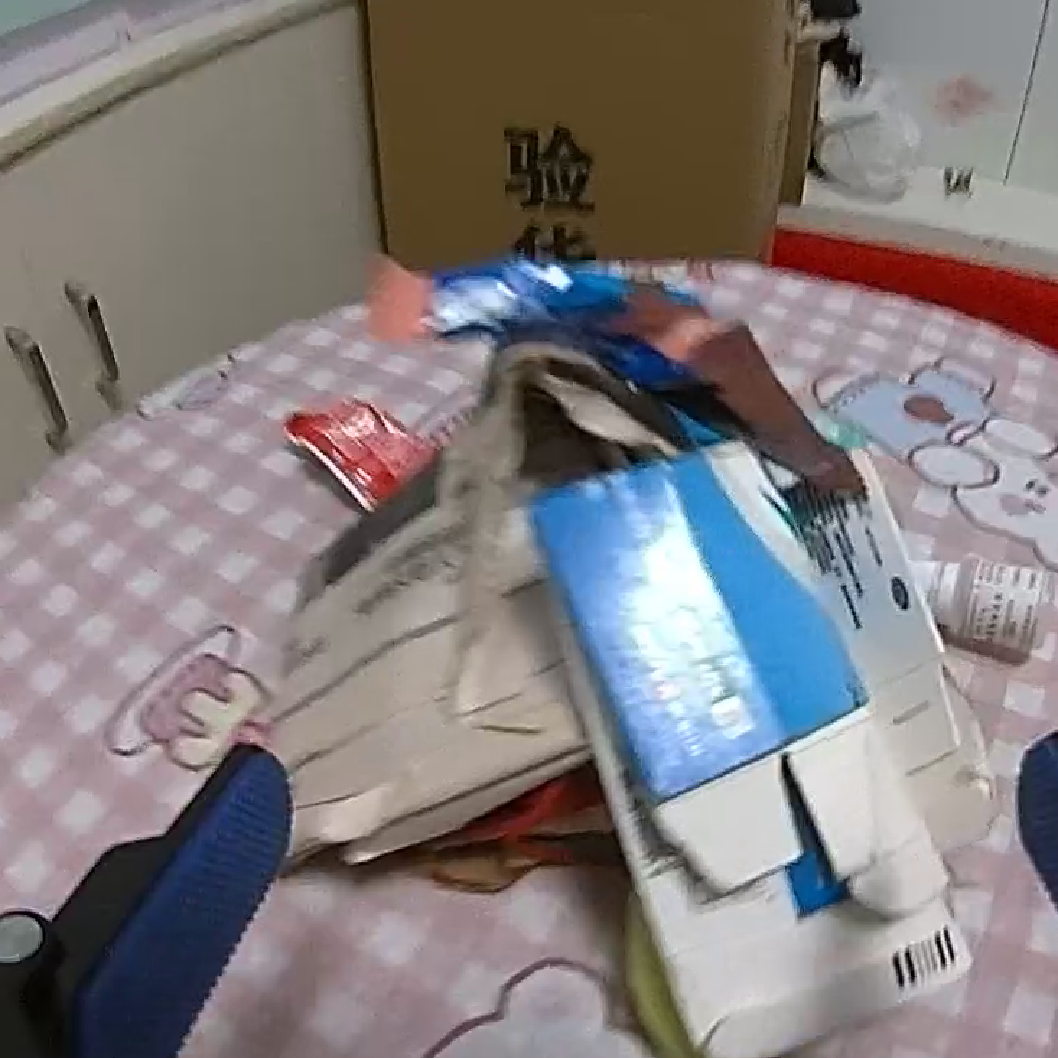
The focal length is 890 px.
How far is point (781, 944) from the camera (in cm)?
15.0
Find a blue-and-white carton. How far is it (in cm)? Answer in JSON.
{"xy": [745, 689], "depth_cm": 15.5}
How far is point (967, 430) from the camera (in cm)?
34.6
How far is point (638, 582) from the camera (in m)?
0.16
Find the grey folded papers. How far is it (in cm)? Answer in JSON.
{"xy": [399, 660], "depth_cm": 19.4}
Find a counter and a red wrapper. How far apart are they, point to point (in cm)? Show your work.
Counter: pixel (95, 544), depth ~ 27.7 cm
Red wrapper: pixel (355, 443), depth ~ 29.5 cm
Gap in the image plane ~ 10.5 cm
Depth gap = 29.5 - 27.7 = 1.8 cm
Straight-line distance = sqrt(gap in the image plane**2 + depth gap**2) = sqrt(10.5**2 + 1.8**2) = 10.7 cm
